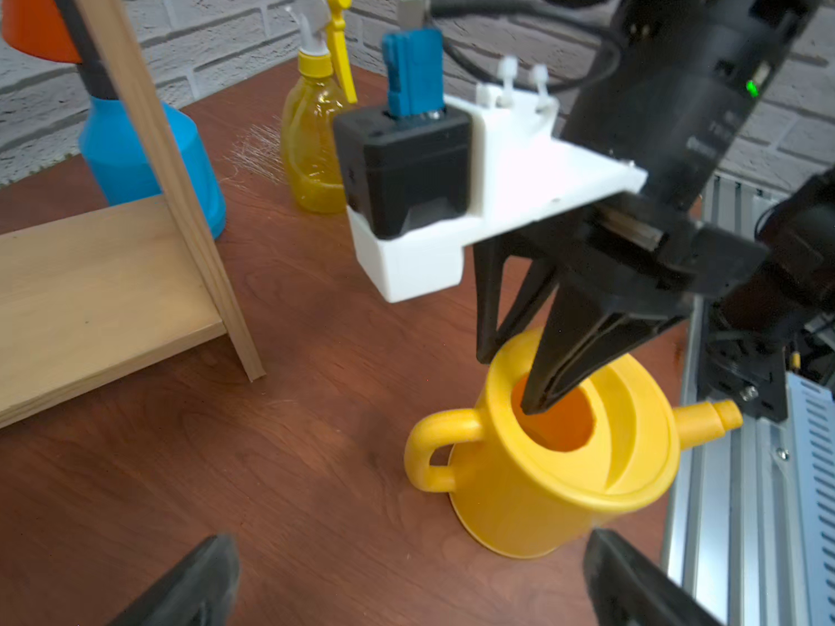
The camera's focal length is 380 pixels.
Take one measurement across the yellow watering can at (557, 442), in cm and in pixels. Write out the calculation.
Physical span ≈ 14.5 cm
Opposite edges: (463, 525), (643, 367)
Span in the image = sqrt((643 - 463)^2 + (525 - 367)^2) = 240 px
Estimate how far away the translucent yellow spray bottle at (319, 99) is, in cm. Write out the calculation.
Physical span ≈ 6.6 cm
Opposite edges: (286, 98), (354, 102)
Span in the image = sqrt((354 - 286)^2 + (102 - 98)^2) = 68 px
Depth = focal length * physical span / span in the image = 380 * 6.6 / 68 = 36.9 cm
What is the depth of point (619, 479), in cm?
17.5
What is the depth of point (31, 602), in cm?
21.2
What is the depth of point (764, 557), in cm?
26.8
